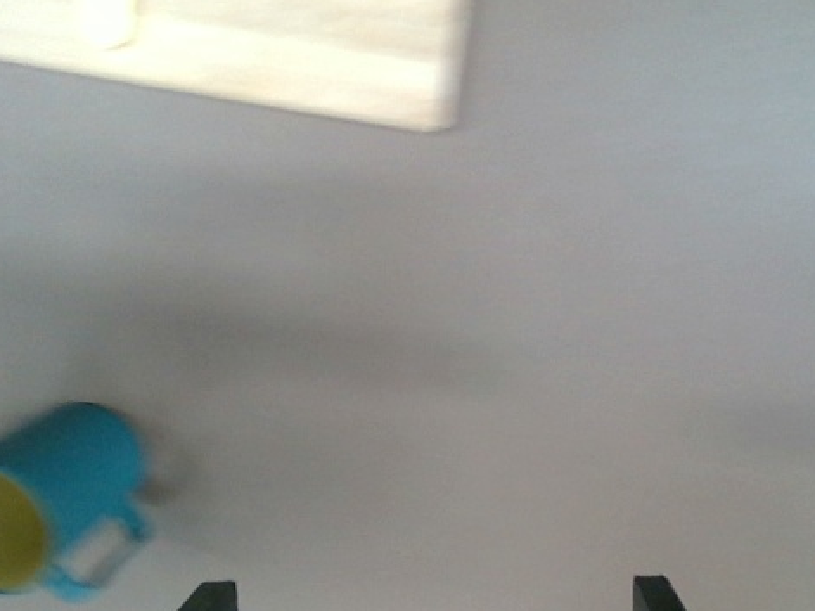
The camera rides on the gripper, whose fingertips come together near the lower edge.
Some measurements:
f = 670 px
What would it take, sideways and vertically, for the arm to point at the pale bamboo board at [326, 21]?

7.2 cm to the left, then 21.1 cm up.

how much distance between gripper fingers and the mug

35.4 cm.

Estimate how much forward motion is left before the fingertips draw level with the pale bamboo board.

22.5 cm.

